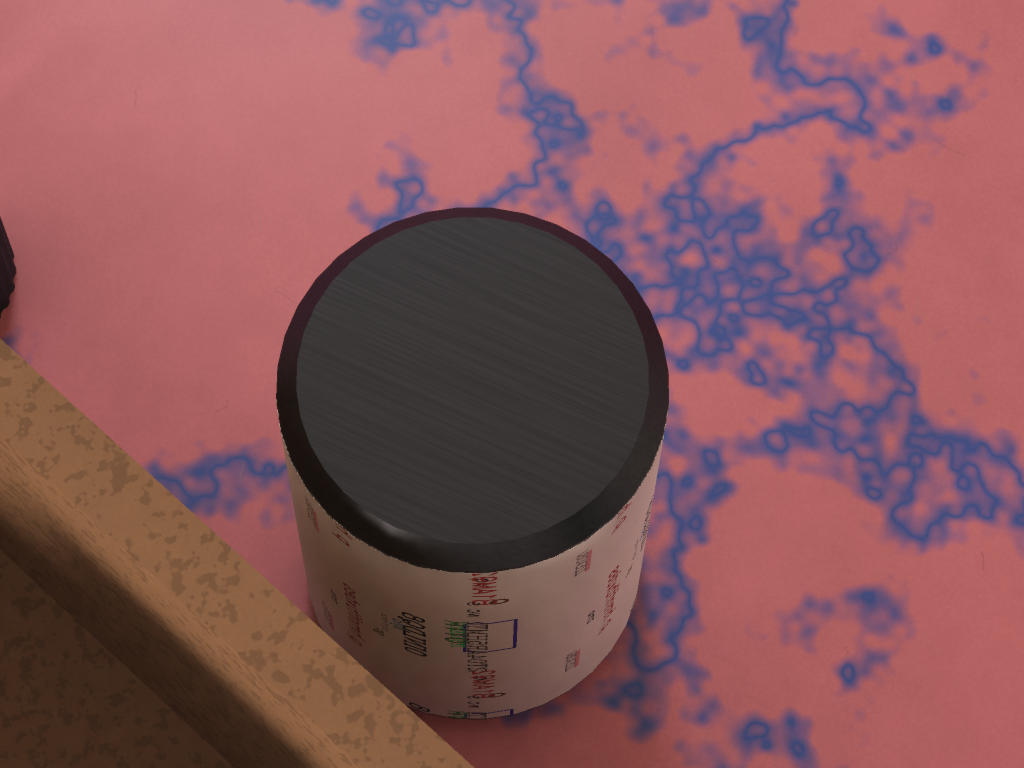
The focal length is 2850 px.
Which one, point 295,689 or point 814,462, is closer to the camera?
point 295,689

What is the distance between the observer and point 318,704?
0.497 m

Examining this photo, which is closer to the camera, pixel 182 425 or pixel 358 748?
pixel 358 748

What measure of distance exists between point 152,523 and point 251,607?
0.024 meters

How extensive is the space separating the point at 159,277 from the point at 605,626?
141 mm

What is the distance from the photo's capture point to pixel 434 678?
0.589 m

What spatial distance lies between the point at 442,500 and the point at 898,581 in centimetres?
15.0

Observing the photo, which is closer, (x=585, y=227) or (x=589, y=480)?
(x=589, y=480)

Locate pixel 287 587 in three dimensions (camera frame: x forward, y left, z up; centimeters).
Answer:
(63.1, 5.0, -4.5)

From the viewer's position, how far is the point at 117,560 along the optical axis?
1.714ft

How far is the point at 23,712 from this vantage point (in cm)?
61.6

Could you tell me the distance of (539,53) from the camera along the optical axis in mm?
682

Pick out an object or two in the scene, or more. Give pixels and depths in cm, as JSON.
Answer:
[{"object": "can", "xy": [473, 455], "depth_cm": 52.6}]

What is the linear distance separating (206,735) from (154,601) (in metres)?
0.088

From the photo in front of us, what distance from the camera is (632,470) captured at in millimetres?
527

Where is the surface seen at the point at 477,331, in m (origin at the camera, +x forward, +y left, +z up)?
(0.535, 0.006, 0.010)

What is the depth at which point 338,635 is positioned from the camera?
1.981 ft

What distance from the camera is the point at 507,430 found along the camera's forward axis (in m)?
0.528
